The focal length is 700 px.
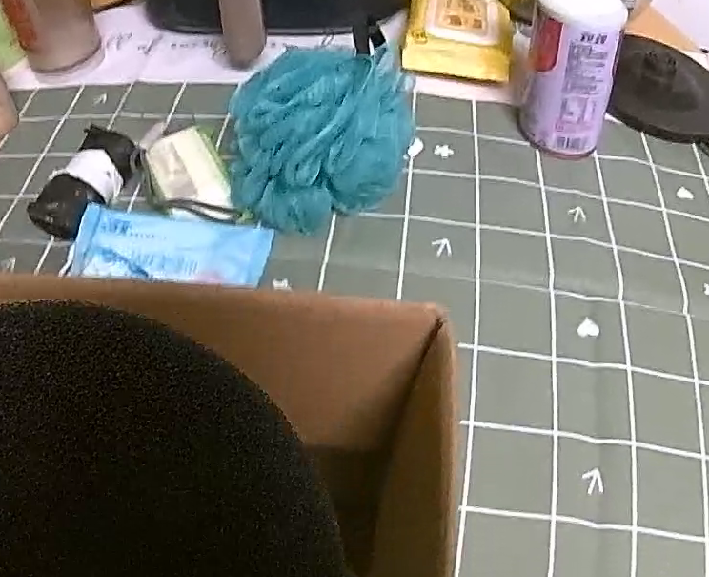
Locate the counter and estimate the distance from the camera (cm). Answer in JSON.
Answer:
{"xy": [620, 340], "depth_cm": 42.6}

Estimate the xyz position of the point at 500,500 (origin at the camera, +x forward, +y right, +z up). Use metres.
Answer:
(0.359, 0.080, -0.106)

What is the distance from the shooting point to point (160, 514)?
0.093 metres

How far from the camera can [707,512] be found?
356 mm

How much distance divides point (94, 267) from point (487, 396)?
25.3 cm

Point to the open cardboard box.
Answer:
(419, 417)

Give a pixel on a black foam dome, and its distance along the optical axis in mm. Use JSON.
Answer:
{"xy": [114, 504], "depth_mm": 90}

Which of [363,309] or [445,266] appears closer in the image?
[363,309]

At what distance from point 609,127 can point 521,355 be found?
0.255m

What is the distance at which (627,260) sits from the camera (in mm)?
466

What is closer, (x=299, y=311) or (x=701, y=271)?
(x=299, y=311)

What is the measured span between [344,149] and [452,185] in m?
0.122

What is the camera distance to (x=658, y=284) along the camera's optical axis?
455 millimetres

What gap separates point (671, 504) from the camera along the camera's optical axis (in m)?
0.359

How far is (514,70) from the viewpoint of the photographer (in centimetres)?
59.8

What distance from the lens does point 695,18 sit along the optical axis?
2.863 ft

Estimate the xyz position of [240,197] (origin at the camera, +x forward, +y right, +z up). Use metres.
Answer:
(0.450, -0.070, 0.058)

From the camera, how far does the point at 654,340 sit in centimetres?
42.6

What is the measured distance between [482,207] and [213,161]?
18.8 centimetres
